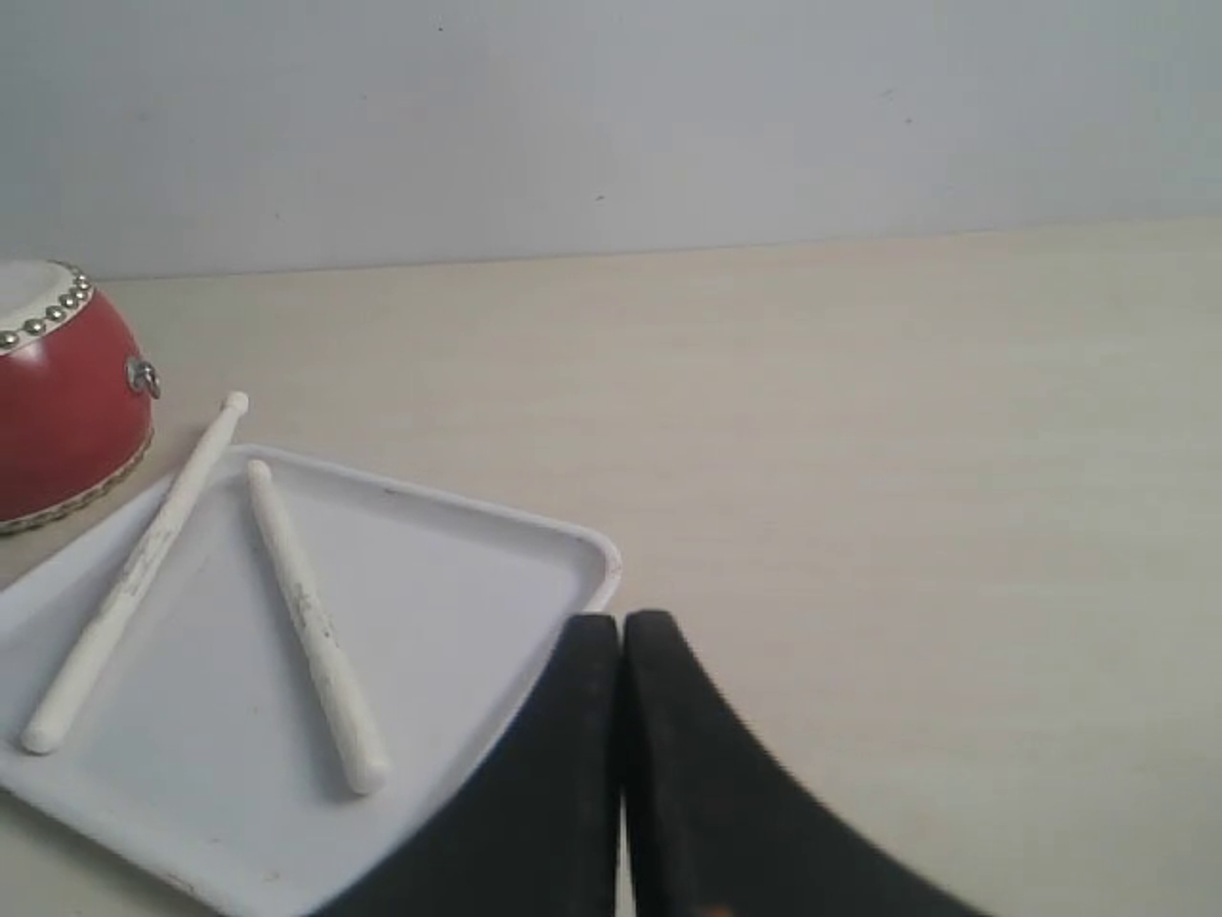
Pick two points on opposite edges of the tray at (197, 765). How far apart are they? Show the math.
Physical size ≈ 19.8 cm
Edge pixels: (104, 845), (398, 481)
Apparent size = sqrt((398 - 104)^2 + (845 - 481)^2) = 468 px
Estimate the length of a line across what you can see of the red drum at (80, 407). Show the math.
Physical size ≈ 12.0 cm
Edge pixels: (80, 272), (80, 507)
Apparent size = 507 - 272 = 235 px
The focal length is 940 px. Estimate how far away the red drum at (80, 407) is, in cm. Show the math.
Depth = focal length * physical size / apparent size = 940 * 12.0 / 235 = 48.0 cm
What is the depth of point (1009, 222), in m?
0.638
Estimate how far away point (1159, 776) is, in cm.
30.0
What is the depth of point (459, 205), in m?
0.695
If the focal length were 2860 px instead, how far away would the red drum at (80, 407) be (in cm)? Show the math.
Depth = focal length * physical size / apparent size = 2860 * 12.0 / 235 = 146.0 cm
